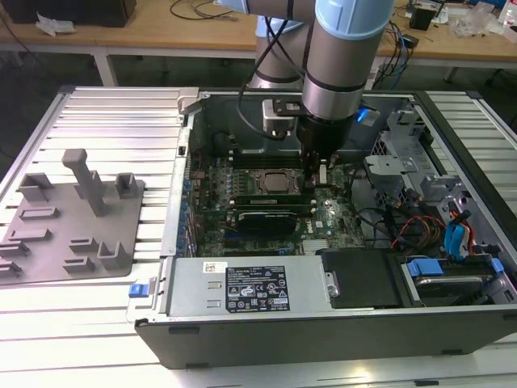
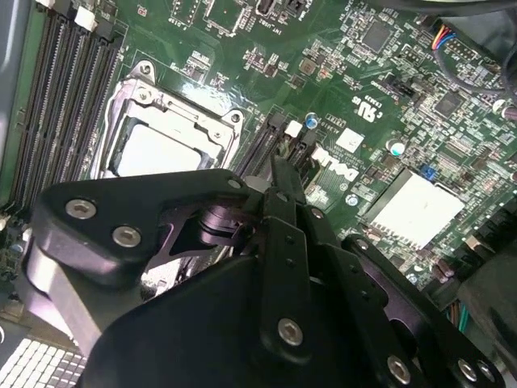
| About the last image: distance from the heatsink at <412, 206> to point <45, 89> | 23.1 cm |
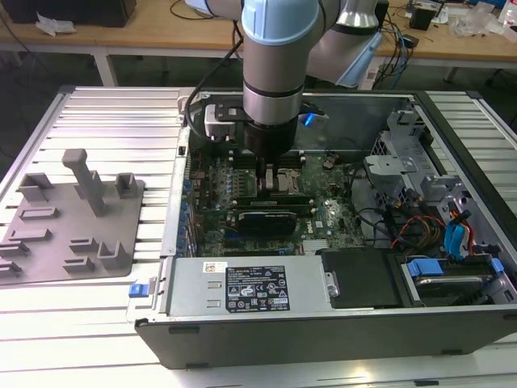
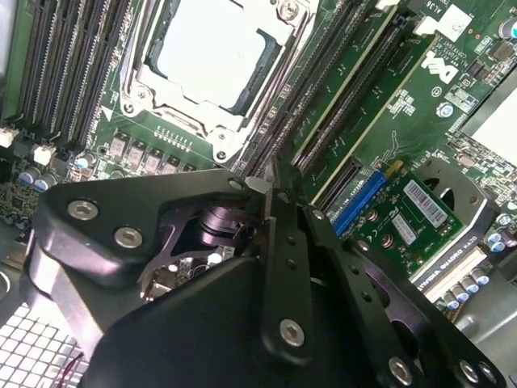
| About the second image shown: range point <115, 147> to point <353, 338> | 17.3 cm |
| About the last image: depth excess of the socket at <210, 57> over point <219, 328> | 8.8 cm |
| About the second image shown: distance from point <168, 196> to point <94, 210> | 2.2 cm |
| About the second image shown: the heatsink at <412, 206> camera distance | 20.4 cm |
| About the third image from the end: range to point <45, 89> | 18.0 cm |
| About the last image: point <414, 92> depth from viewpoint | 16.7 cm |
